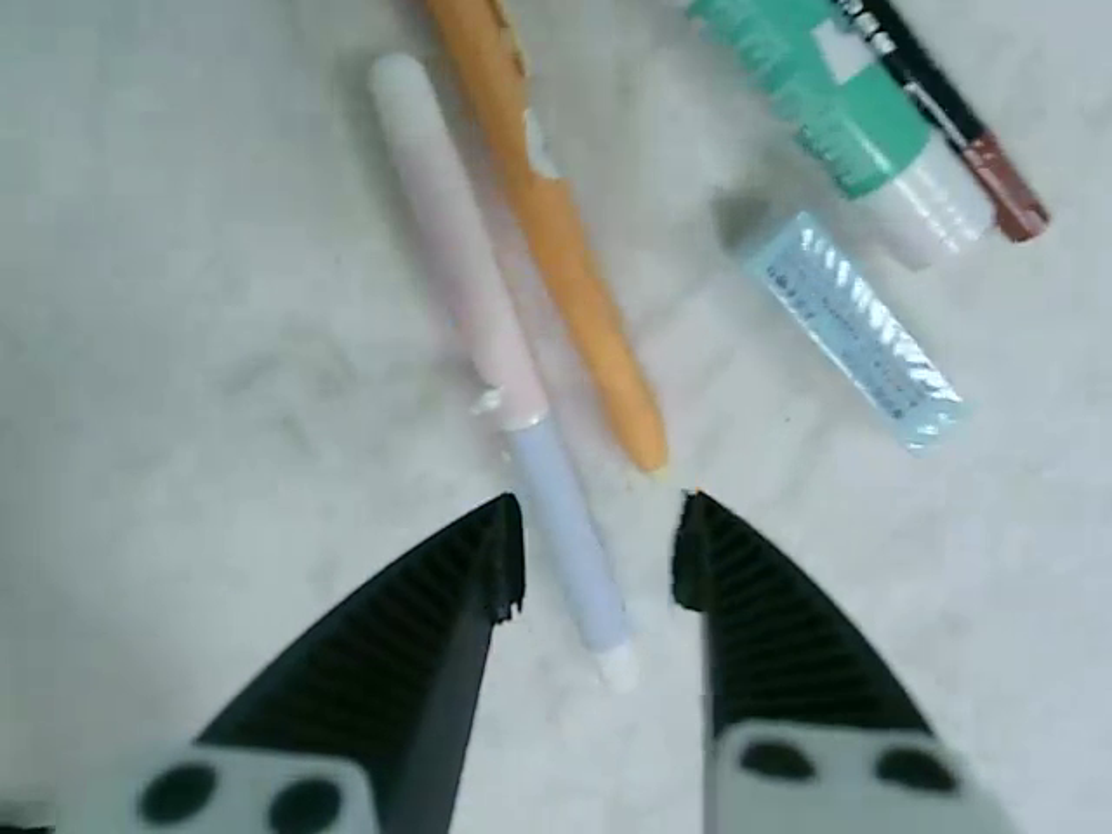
**For the pink-and-white pen located at [423, 148], is its width over 2.5cm? Write 1 for yes and 0 for no.**
0

**Need depth of the orange pen located at [476, 30] from the camera. Report lengths in cm.**
around 14.9cm

**How long is it, the pink-and-white pen located at [423, 148]? Report lengths in cm.**
around 15.2cm

**What's the as-the-crow-flies distance from the green glue stick located at [827, 86] to the orange pen located at [476, 30]? Report lengths in cm.**
around 6.7cm

